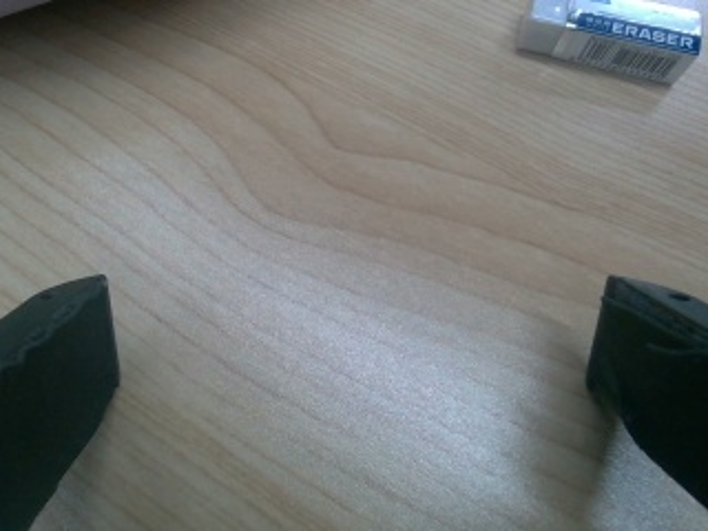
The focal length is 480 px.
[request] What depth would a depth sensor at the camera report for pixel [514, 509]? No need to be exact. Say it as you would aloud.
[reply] three inches
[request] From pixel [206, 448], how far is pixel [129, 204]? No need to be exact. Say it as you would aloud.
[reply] two inches
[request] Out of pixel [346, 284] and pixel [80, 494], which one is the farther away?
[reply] pixel [346, 284]
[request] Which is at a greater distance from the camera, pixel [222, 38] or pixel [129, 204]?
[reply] pixel [222, 38]
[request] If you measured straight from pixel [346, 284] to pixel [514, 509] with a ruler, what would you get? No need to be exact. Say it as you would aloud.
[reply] two inches
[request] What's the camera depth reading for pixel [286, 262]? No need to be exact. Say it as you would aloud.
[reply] four inches
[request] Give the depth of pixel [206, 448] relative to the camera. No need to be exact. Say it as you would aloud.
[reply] three inches
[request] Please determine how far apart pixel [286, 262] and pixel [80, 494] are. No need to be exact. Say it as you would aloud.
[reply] two inches
